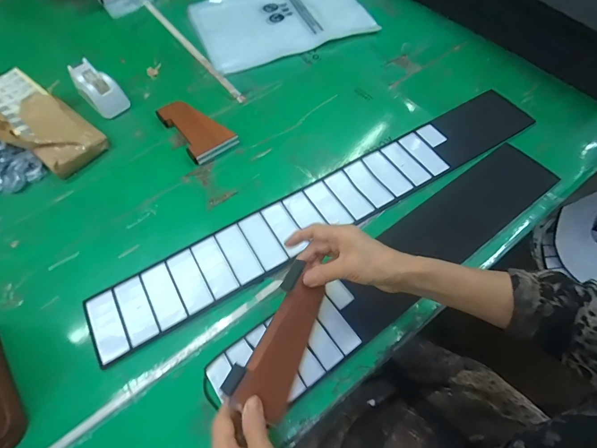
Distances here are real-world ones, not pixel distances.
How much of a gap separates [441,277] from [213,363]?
0.275m

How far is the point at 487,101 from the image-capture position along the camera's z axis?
589 millimetres

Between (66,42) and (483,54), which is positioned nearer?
(483,54)

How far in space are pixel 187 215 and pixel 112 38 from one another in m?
0.553

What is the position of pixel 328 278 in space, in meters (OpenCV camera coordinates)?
(0.031, 0.058, 0.345)

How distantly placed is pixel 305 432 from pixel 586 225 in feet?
2.773

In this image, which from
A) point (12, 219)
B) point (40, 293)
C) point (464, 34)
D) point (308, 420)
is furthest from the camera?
point (464, 34)

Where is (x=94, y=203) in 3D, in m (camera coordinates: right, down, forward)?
(-0.325, -0.032, 0.521)

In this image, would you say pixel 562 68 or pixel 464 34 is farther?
pixel 464 34

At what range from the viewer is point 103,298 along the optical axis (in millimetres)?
432

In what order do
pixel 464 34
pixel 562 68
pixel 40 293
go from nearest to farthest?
1. pixel 40 293
2. pixel 562 68
3. pixel 464 34

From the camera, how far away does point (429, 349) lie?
0.528 meters

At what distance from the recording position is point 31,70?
724 mm

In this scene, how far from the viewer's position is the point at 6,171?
1.779 feet

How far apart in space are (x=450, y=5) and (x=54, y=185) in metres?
0.869

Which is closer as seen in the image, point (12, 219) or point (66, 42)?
point (12, 219)

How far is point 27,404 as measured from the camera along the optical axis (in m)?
0.376

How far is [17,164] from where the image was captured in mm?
545

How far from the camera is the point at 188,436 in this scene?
353 millimetres

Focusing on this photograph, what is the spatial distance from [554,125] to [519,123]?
0.057 metres

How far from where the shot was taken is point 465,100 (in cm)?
59.7

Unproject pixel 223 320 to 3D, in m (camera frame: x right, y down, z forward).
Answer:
(-0.095, 0.123, 0.414)

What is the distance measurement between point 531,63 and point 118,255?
0.824 meters
